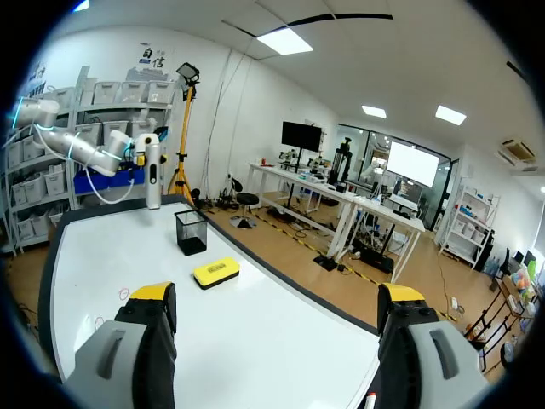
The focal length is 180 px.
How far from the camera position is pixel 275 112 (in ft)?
10.523

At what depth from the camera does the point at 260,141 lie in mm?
3187

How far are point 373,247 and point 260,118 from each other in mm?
2883

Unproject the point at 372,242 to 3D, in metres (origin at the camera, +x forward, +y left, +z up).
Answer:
(2.381, -1.424, -0.503)

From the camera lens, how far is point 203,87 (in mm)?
1980

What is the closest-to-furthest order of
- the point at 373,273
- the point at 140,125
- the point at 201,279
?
the point at 201,279 → the point at 140,125 → the point at 373,273

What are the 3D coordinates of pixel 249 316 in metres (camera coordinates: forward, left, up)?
(0.304, 0.053, -0.211)

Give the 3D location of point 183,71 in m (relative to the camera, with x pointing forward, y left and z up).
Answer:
(1.145, 0.882, 1.295)

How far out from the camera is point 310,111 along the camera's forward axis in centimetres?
402.3

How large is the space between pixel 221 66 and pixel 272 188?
8.845ft

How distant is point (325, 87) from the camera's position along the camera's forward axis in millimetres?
3213

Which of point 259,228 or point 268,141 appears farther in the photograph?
point 268,141

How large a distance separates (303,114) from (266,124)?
1.267 metres

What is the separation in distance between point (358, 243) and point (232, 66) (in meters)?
3.309

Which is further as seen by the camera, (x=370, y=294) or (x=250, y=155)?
(x=250, y=155)

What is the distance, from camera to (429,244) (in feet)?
9.517

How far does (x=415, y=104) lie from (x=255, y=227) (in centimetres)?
382.0

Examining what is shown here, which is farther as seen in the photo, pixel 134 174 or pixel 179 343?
pixel 134 174

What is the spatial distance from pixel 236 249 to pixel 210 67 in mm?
2711

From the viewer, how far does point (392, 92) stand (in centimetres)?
233.5

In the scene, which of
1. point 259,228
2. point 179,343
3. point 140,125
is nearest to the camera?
point 179,343

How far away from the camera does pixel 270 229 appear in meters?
2.391

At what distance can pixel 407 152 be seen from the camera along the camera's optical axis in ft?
5.037
